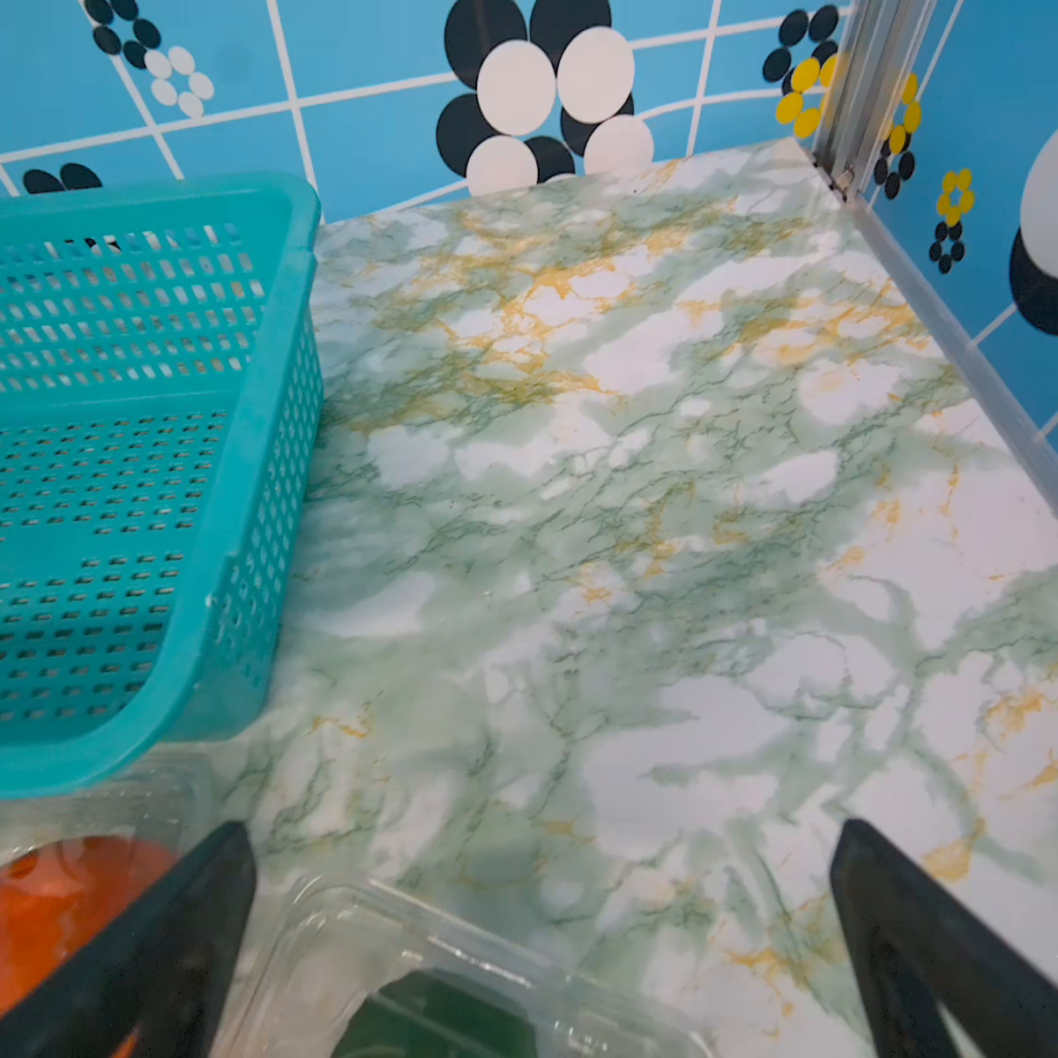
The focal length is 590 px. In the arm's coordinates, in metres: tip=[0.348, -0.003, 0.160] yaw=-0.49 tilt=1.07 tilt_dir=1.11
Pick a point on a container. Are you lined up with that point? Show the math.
Container: pixel (355, 935)
Where the gripper would land if lowered vertically: (549, 912)
Gap right in the image ≈ -0.073 m
Gap up in the image ≈ -0.006 m
Image right, in the arm's axes = (cos(yaw), sin(yaw)) = (cos(-0.49), sin(-0.49)) = (0.882, -0.471)
Image up, in the arm's axes = (-sin(yaw), cos(yaw)) = (0.471, 0.882)
Move = gap right × image right + gap up × image up = -0.073 × (0.882, -0.471) + (-0.006) × (0.471, 0.882) = (-0.067, 0.029) m
Goal = tip + move = (0.348, -0.003) + (-0.067, 0.029) = (0.281, 0.026) m
Length of the move = √((-0.067)² + 0.029²) = 0.073 m
Lined up (within 0.02 m)? 0.073 ≥ 0.02, so no
